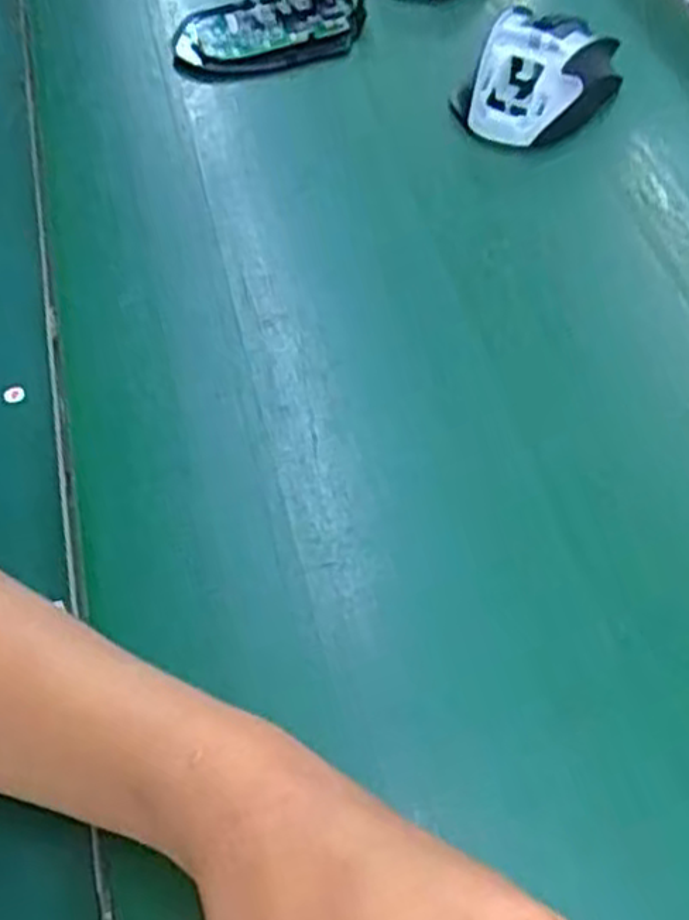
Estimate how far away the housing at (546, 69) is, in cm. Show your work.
Endpoints: (572, 16), (500, 147)
True size ≈ 8.3 cm
Size in the image = sqrt((572 - 500)^2 + (147 - 16)^2) = 149 px
Focal length ≈ 900 px
Depth = focal length * true size / size in the image = 900 * 8.3 / 149 = 50.1 cm
